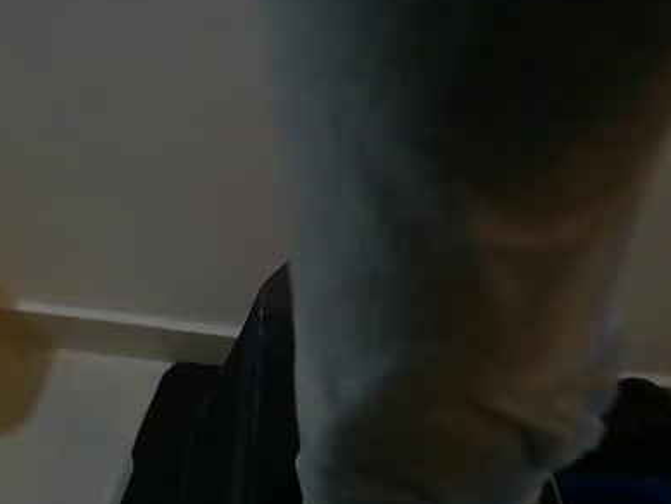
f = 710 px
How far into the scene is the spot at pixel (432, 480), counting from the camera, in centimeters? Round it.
6
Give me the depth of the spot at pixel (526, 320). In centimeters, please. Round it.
5
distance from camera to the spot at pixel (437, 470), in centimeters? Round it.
6
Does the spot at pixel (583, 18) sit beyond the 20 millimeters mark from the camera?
Yep.
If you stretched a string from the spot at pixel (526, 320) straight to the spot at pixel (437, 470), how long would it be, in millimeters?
16
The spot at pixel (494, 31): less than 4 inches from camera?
Yep.
